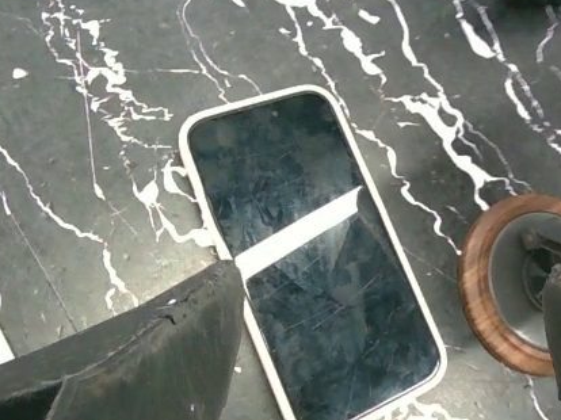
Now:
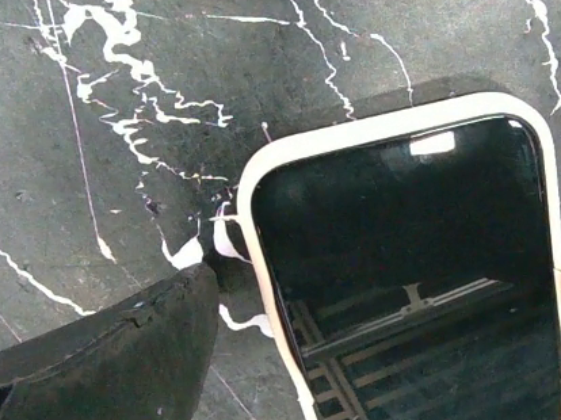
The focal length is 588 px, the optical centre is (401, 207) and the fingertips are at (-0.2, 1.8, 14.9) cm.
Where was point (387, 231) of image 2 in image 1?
[263, 151]
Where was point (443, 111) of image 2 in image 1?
[280, 93]
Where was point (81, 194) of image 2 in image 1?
[88, 159]
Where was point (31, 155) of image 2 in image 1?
[62, 139]
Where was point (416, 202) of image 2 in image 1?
[276, 135]
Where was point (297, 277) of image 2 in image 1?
[217, 179]
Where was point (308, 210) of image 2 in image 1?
[218, 141]
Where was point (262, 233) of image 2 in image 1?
[194, 155]
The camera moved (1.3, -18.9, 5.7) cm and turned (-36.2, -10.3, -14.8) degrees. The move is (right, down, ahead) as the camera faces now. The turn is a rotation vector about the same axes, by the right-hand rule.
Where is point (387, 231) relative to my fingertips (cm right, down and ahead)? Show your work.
Same point in image 1: (263, 151)
Lens distortion: small
Corrected for the turn = (263, 151) rotated by (36.2, 10.3, 14.8) degrees = (430, -338)
Disparity in y = -338 - 231 = -569 px
Pixels from centre = -338 - 207 = -545 px
Depth = (focal length * move down - pixels from centre * move ahead) / disparity = (588 * (-18.9) - (-545) * 5.7) / (-569) = (-11113.2 - (-3106.5)) / (-569) = -8006.7 / (-569) = 14.1 cm
Right of the camera = (x - centre x) * depth / focal length = (387 - 401) * 14.1 / 588 = -0.3 cm
Down from the camera = (y - centre y) * depth / focal length = (231 - 207) * 14.1 / 588 = 0.6 cm
Offset = (right, down, depth) - fingertips = (-0.3, 0.6, 14.1) - (-0.2, 1.8, 14.9) = (-0.1, -1.2, -0.8) cm
Between the fingers? maybe
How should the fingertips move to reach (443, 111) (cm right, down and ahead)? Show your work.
Same point in image 1: (280, 93)
Lens distortion: small
Corrected for the turn = (280, 93) rotated by (36.2, 10.3, 14.8) degrees = (471, -444)
Disparity in y = -444 - 111 = -555 px
Pixels from centre = -444 - 207 = -651 px
Depth = (focal length * move down - pixels from centre * move ahead) / disparity = (588 * (-18.9) - (-651) * 5.7) / (-555) = (-11113.2 - (-3710.7)) / (-555) = -7402.5 / (-555) = 13.3 cm
Right of the camera = (x - centre x) * depth / focal length = (443 - 401) * 13.3 / 588 = 1.0 cm
Down from the camera = (y - centre y) * depth / focal length = (111 - 207) * 13.3 / 588 = -2.2 cm
Offset = (right, down, depth) - fingertips = (1.0, -2.2, 13.3) - (-0.2, 1.8, 14.9) = (1.2, -4.0, -1.6) cm
Between the fingers? no
